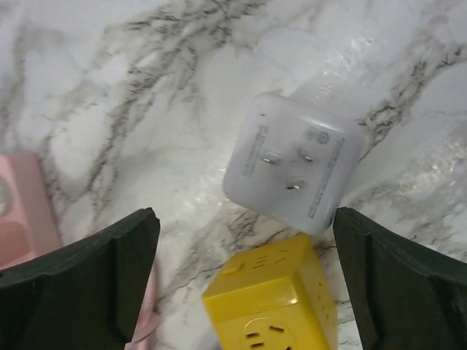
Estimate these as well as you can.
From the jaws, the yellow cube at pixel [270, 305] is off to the right as seen in the photo.
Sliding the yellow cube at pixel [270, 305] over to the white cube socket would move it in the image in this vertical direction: up.
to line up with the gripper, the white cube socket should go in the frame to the left.
